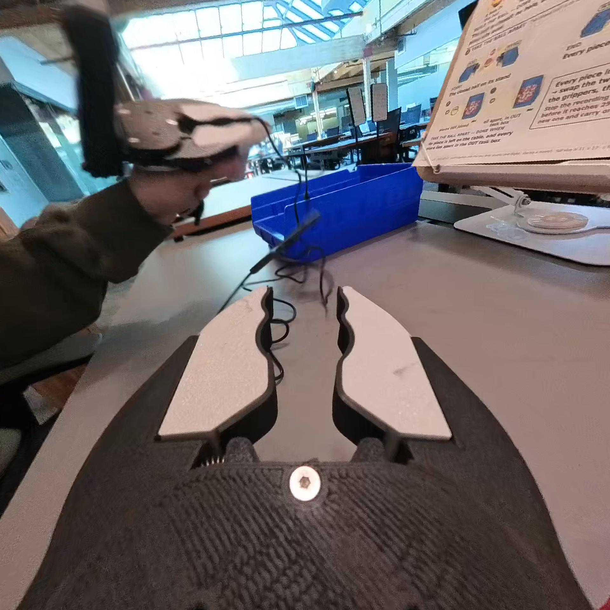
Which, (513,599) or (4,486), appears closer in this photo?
(513,599)

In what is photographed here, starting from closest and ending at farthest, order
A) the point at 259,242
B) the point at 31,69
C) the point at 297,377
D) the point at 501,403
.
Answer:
the point at 501,403 → the point at 297,377 → the point at 259,242 → the point at 31,69

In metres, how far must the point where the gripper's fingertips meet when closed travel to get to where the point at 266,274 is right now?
0.313

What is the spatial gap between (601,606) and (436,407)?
12.5cm

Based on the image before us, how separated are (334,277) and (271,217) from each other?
10.72 inches

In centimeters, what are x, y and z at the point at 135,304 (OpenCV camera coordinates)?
(-29.9, 0.0, 45.2)

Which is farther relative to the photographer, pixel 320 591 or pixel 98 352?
pixel 98 352

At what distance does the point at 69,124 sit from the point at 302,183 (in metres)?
6.583

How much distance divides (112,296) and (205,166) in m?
2.936

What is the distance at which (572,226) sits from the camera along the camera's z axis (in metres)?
0.338

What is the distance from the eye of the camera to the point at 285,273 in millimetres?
434

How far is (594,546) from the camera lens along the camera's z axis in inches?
4.46

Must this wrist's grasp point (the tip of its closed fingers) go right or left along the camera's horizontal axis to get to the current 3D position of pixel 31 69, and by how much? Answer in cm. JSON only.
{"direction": "left", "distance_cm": 413.2}

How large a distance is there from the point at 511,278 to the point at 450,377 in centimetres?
29.0

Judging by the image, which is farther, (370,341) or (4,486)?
(4,486)

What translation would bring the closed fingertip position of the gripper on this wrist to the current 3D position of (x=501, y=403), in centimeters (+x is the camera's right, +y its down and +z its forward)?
(13.4, 7.5, 3.0)

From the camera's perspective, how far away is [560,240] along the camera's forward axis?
32.8 cm

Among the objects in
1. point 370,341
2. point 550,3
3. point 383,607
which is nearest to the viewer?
point 383,607

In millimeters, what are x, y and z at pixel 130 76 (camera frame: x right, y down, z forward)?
(-3354, -4385, 4917)

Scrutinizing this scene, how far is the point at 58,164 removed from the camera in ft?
13.559

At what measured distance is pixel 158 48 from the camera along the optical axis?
4.906m

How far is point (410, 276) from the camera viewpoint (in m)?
0.340

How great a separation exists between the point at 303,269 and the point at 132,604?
40.7cm

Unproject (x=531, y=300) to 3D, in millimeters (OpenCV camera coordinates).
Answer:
(223, -4, 252)

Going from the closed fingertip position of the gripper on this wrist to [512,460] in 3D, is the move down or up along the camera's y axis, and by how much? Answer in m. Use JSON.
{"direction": "down", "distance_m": 0.043}

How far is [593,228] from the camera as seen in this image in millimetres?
329

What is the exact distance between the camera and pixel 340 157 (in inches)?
136.07
